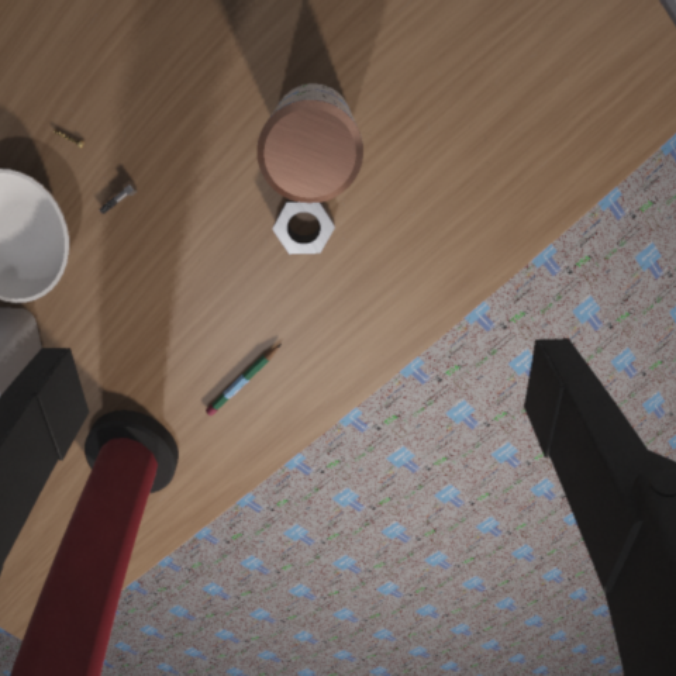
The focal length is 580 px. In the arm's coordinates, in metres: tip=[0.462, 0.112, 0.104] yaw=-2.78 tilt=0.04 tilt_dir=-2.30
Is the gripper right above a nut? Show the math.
Nut: pixel (303, 241)
Spot straight below the gripper: (310, 170)
Gap right in the image: about -0.010 m
Gap up in the image: about -0.078 m
Image right, in the arm's axes = (cos(yaw), sin(yaw)) = (cos(-2.78), sin(-2.78)) = (-0.935, -0.354)
Image up, in the arm's axes = (-sin(yaw), cos(yaw)) = (0.354, -0.935)
Move = gap right * image right + gap up * image up = -0.010 * (-0.935, -0.354) + (-0.078) * (0.354, -0.935) = (-0.018, 0.076) m
New position = tip + move = (0.462, 0.112) + (-0.018, 0.076) = (0.444, 0.188) m
Length of the move = sqrt((-0.018)^2 + 0.076^2) = 0.078 m
Lined up (within 0.02 m)? 0.078 >= 0.02, so no
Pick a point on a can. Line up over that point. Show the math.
Can: pixel (310, 145)
Spot straight below the gripper: (310, 170)
Gap right in the image: about 0.001 m
Gap up in the image: about 0.013 m
Image right, in the arm's axes = (cos(yaw), sin(yaw)) = (cos(-2.78), sin(-2.78)) = (-0.935, -0.354)
Image up, in the arm's axes = (-sin(yaw), cos(yaw)) = (0.354, -0.935)
Move = gap right * image right + gap up * image up = 0.001 * (-0.935, -0.354) + 0.013 * (0.354, -0.935) = (0.004, -0.013) m
New position = tip + move = (0.462, 0.112) + (0.004, -0.013) = (0.466, 0.099) m
Length of the move = sqrt(0.004^2 + (-0.013)^2) = 0.014 m
Lined up to begin with (within 0.02 m)? 0.014 < 0.02, so yes
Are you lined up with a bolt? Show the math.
Bolt: pixel (126, 192)
Spot straight below the gripper: (310, 170)
Gap right in the image: about -0.140 m
Gap up in the image: about -0.034 m
Image right, in the arm's axes = (cos(yaw), sin(yaw)) = (cos(-2.78), sin(-2.78)) = (-0.935, -0.354)
Image up, in the arm's axes = (-sin(yaw), cos(yaw)) = (0.354, -0.935)
Move = gap right * image right + gap up * image up = -0.140 * (-0.935, -0.354) + (-0.034) * (0.354, -0.935) = (0.119, 0.081) m
New position = tip + move = (0.462, 0.112) + (0.119, 0.081) = (0.581, 0.193) m
Length of the move = sqrt(0.119^2 + 0.081^2) = 0.144 m
Lined up (within 0.02 m)? 0.144 >= 0.02, so no
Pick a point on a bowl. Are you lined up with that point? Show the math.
Bowl: pixel (9, 235)
Spot straight below the gripper: (310, 170)
Gap right in the image: about -0.251 m
Gap up in the image: about -0.060 m
Image right, in the arm's axes = (cos(yaw), sin(yaw)) = (cos(-2.78), sin(-2.78)) = (-0.935, -0.354)
Image up, in the arm's axes = (-sin(yaw), cos(yaw)) = (0.354, -0.935)
Move = gap right * image right + gap up * image up = -0.251 * (-0.935, -0.354) + (-0.060) * (0.354, -0.935) = (0.213, 0.145) m
New position = tip + move = (0.462, 0.112) + (0.213, 0.145) = (0.675, 0.257) m
Length of the move = sqrt(0.213^2 + 0.145^2) = 0.258 m
Lined up (within 0.02 m)? 0.258 >= 0.02, so no
